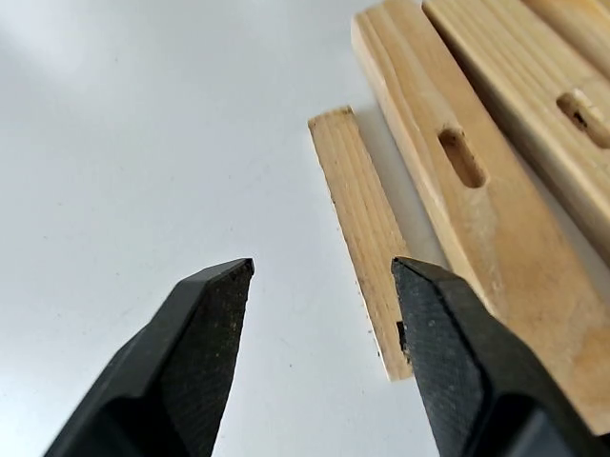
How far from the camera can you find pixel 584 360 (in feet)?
0.31

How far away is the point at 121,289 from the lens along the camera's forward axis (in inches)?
6.32

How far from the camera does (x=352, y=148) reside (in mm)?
154

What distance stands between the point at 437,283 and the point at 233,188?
0.13 m

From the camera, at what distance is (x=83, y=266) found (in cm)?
17.1

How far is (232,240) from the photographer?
0.16 meters

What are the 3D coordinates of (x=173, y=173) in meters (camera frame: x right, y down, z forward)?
(-0.088, -0.046, 0.183)

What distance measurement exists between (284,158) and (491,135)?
0.10 metres

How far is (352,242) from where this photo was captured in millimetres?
137

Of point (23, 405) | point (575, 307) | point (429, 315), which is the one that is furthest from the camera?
point (23, 405)

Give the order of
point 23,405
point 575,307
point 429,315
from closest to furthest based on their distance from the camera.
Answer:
point 429,315, point 575,307, point 23,405

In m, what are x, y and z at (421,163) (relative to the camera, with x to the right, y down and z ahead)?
(0.050, -0.038, 0.131)

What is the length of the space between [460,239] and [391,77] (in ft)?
0.31

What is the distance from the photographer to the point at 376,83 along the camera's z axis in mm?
162

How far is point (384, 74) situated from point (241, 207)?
0.343ft

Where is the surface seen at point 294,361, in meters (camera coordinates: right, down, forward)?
(-0.008, 0.052, 0.130)

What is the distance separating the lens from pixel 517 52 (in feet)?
0.46

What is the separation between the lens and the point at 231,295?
8.2cm

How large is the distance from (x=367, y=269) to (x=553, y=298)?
0.07m

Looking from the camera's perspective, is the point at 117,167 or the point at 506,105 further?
the point at 117,167

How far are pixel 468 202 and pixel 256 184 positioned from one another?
110 mm

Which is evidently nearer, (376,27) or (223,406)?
(223,406)

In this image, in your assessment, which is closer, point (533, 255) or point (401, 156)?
point (533, 255)
